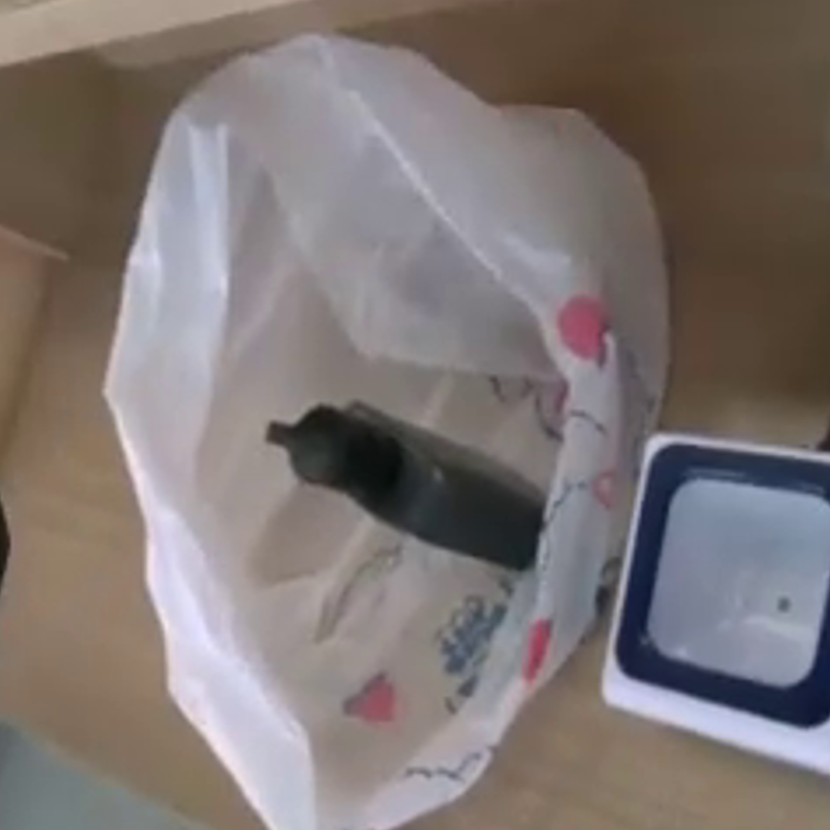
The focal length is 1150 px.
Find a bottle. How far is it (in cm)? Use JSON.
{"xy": [436, 488], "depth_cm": 45.9}
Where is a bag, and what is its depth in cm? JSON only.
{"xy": [397, 257], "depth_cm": 55.1}
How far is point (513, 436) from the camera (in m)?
0.55
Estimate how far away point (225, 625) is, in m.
0.51
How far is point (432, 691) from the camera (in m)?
0.55
